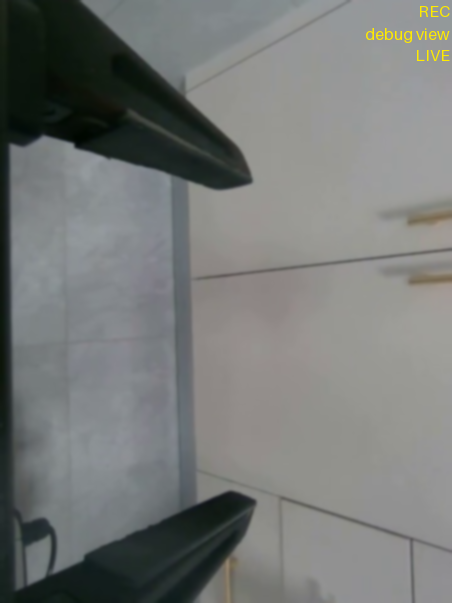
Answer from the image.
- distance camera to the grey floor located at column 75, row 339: 811 mm.
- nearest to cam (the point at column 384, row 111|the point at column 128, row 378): The point at column 384, row 111.
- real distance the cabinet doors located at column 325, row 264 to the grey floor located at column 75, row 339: 507 mm.
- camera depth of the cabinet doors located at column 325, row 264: 667 mm.
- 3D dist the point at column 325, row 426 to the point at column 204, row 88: 711 mm.
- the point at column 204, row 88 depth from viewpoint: 853 mm.
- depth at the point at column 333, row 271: 658 mm.
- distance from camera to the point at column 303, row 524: 698 mm.
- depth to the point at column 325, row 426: 669 mm.
